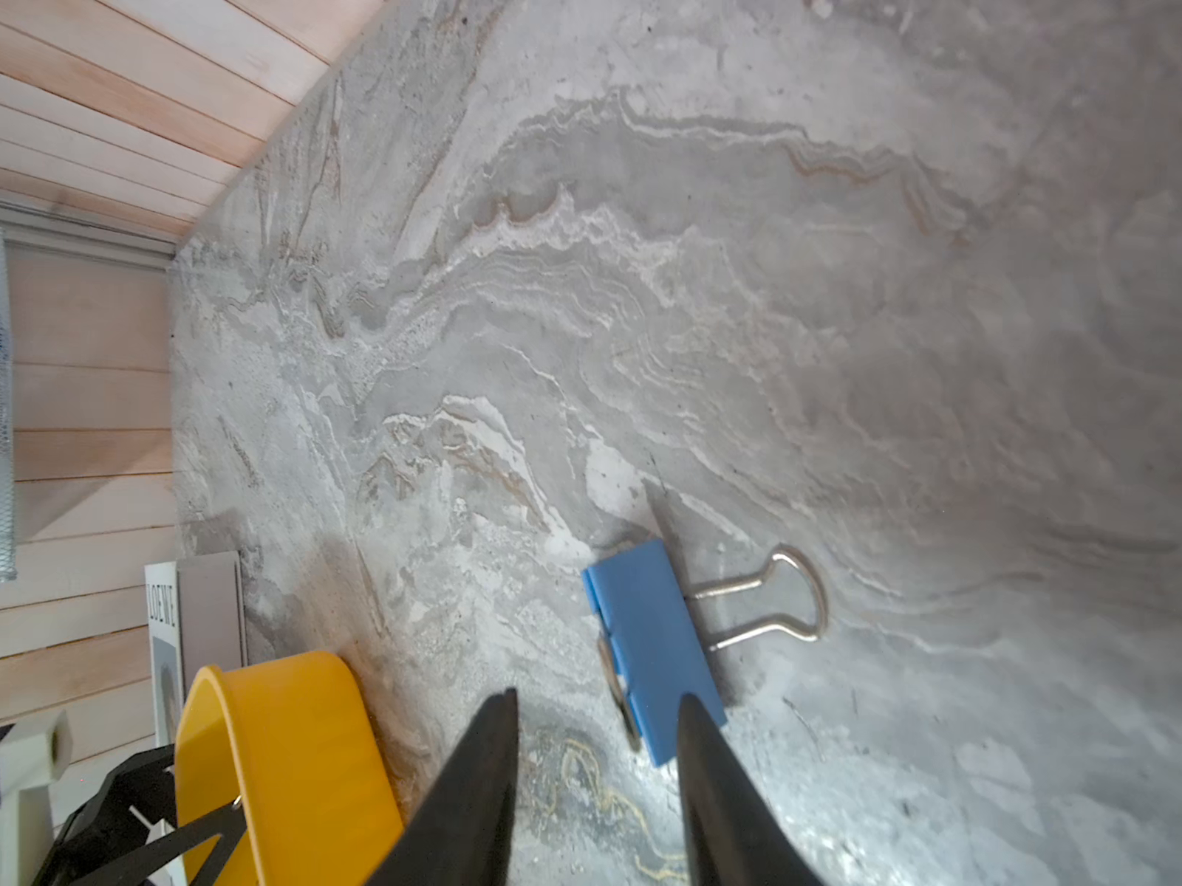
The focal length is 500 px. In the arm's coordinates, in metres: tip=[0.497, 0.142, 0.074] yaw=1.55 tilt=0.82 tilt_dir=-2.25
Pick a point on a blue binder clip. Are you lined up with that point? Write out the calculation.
Blue binder clip: pixel (651, 650)
Where the gripper would land if lowered vertically: (732, 631)
Offset right in the image ~ -0.015 m
Offset up in the image ~ -0.003 m
Image right, in the arm's axes = (cos(yaw), sin(yaw)) = (cos(1.55), sin(1.55)) = (0.021, 1.000)
Image up, in the arm's axes = (-sin(yaw), cos(yaw)) = (-1.000, 0.021)
Move = offset right * image right + offset up * image up = -0.015 * (0.021, 1.000) + (-0.003) * (-1.000, 0.021) = (0.003, -0.015) m
Goal = tip + move = (0.497, 0.142) + (0.003, -0.015) = (0.500, 0.127) m
Distance to move = sqrt(0.003**2 + (-0.015)**2) = 0.015 m
Lined up (within 0.02 m)? 0.015 < 0.02, so yes
